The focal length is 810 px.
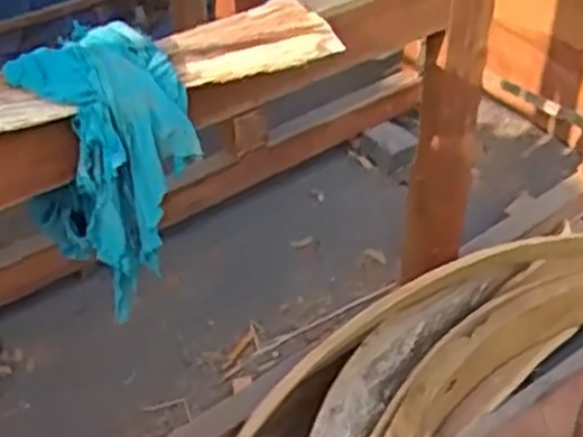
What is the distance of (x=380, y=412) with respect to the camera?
1566 millimetres

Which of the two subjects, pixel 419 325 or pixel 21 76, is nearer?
pixel 21 76

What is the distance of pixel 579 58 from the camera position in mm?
2499

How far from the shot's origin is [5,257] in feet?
7.144

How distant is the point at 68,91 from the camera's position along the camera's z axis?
0.955m

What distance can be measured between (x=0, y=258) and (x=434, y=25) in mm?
1368

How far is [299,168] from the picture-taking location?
99.98 inches

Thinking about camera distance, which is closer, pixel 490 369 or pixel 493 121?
pixel 490 369

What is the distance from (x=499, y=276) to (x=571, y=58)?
1031 mm

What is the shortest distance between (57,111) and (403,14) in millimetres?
555

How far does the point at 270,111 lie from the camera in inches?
91.78

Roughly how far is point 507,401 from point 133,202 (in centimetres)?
99.9

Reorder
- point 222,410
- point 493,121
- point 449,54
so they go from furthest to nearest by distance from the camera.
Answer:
1. point 493,121
2. point 222,410
3. point 449,54

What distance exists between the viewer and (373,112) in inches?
103.07

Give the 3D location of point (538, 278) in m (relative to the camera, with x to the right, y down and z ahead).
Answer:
(0.571, 0.139, 1.842)

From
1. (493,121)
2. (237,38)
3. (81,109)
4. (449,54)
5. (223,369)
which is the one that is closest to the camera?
(81,109)

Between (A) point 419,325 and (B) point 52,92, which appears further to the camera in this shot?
(A) point 419,325

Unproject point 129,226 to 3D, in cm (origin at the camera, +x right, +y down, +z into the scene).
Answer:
(-20.5, 1.1, 105.7)

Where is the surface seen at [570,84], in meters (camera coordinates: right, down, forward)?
(0.906, -0.437, 2.578)

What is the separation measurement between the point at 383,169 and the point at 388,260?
295 millimetres

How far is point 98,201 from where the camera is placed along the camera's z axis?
3.424ft

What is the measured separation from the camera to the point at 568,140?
261.7cm

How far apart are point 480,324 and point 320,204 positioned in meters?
0.794
